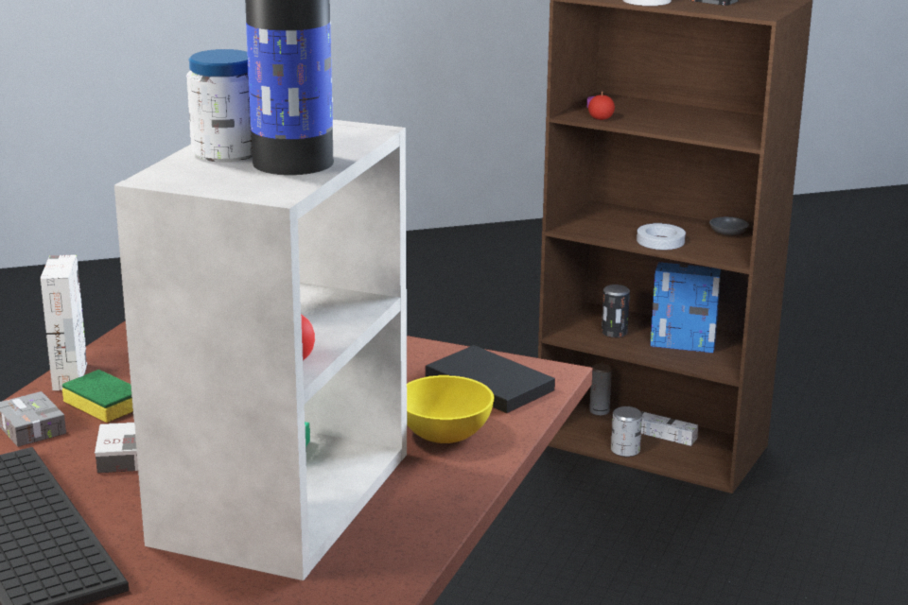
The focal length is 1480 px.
From where this photo was taken, how far away is the jar @ column 219, row 105? Reply in plain English. -> The camera is separated from the jar @ column 219, row 105 by 5.2 feet.
whats closer to the camera the keyboard @ column 47, row 541 or the sponge @ column 99, row 395
Reply in plain English. -> Measured from the camera, the closer of the keyboard @ column 47, row 541 and the sponge @ column 99, row 395 is the keyboard.
Tell me which of the bowl @ column 447, row 404 and pixel column 686, row 8 sits nearer to the lens. Reply in plain English. -> Comparing how far the bowl @ column 447, row 404 and pixel column 686, row 8 are from the camera, the nearer is the bowl @ column 447, row 404.
